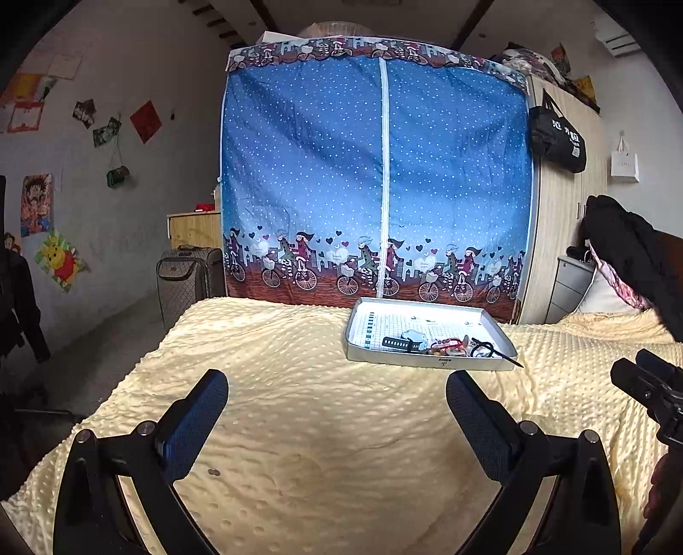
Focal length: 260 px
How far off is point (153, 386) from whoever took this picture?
34.6 cm.

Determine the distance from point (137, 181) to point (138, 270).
78.7 cm.

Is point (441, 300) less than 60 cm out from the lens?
Nope.

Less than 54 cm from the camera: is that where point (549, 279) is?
Nope.

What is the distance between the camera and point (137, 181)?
159.2 cm.

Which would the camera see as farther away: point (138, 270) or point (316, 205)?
Point (138, 270).

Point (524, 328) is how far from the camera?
58.8 cm.

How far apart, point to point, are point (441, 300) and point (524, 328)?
57.4 cm.

